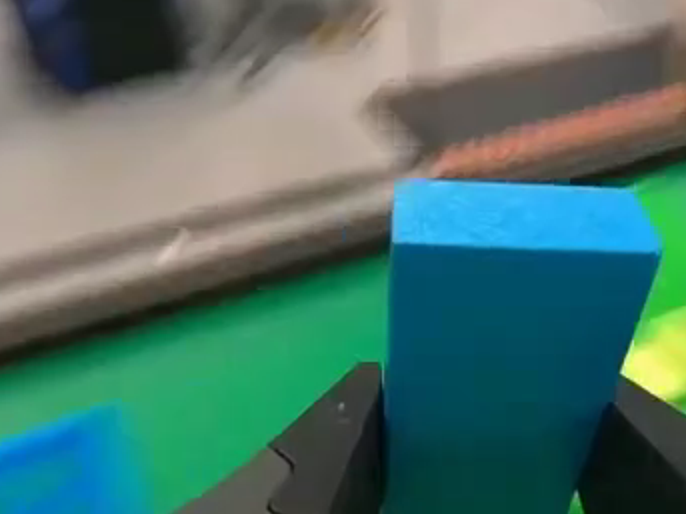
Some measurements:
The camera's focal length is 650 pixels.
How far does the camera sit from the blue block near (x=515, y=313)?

Maybe 2.9 inches.

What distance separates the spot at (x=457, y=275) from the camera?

Depth: 2.9 inches.

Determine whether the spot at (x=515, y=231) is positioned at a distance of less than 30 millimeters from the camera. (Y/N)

N

